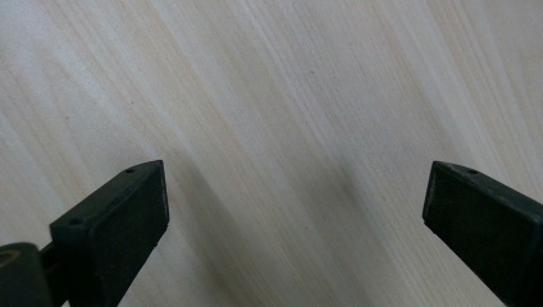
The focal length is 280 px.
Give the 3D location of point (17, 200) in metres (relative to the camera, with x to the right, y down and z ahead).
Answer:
(-0.092, 0.017, 0.100)

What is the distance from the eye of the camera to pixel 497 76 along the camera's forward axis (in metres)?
0.13

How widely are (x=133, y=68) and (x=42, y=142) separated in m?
0.04

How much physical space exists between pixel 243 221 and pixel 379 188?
0.06 metres

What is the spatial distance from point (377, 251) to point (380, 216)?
15mm

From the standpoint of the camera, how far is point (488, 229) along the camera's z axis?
6.6 cm

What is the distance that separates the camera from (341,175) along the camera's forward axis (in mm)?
118

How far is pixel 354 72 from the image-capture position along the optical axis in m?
0.12

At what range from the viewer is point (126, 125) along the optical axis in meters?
0.10

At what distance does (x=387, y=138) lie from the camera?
0.12 meters

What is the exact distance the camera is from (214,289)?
0.11m

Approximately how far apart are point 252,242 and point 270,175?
1.11 inches

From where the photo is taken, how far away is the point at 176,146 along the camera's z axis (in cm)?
10.7

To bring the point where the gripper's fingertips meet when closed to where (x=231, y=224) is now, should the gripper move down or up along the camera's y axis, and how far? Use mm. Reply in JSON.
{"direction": "down", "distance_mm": 22}

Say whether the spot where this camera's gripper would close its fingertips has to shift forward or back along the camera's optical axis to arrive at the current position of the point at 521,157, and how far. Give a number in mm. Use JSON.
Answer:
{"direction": "forward", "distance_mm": 19}

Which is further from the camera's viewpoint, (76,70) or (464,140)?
(464,140)

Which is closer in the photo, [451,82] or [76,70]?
[76,70]

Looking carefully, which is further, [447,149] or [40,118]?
[447,149]

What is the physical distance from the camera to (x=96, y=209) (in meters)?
0.06

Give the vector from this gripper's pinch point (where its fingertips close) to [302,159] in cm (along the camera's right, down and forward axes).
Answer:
(0.4, -0.4, 0.2)

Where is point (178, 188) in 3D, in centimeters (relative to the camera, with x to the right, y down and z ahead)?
(-3.6, 1.4, 10.8)

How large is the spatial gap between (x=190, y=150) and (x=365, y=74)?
0.258 ft

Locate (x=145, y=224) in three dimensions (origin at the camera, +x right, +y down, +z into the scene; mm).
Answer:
(-34, 19, 75)

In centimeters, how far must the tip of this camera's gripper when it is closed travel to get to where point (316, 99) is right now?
3.1

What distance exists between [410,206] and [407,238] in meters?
0.01
